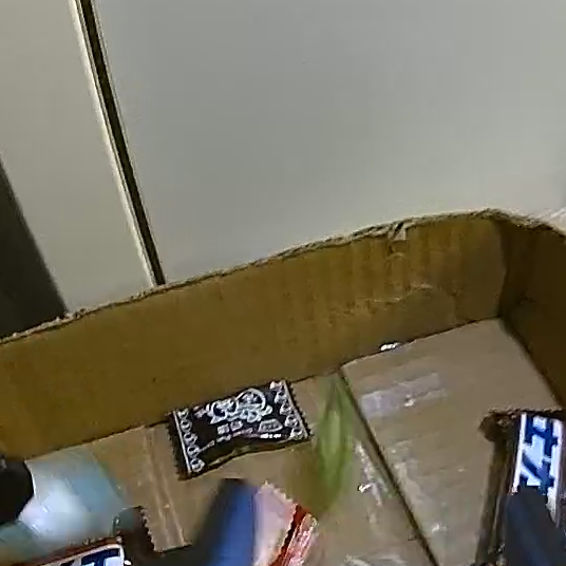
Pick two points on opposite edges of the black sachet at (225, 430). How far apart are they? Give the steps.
True span ~ 5.1 cm
Edges: (172, 448), (299, 407)
Apparent span = sqrt((299 - 172)**2 + (448 - 407)**2) = 133 px
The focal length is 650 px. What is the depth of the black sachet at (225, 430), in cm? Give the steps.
Depth = focal length * true span / apparent span = 650 * 5.1 / 133 = 24.9 cm
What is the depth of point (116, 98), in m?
0.195
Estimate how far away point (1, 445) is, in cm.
21.7
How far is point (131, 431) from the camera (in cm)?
24.0
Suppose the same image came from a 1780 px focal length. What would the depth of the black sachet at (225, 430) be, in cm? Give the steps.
Depth = focal length * true span / apparent span = 1780 * 5.1 / 133 = 68.3 cm
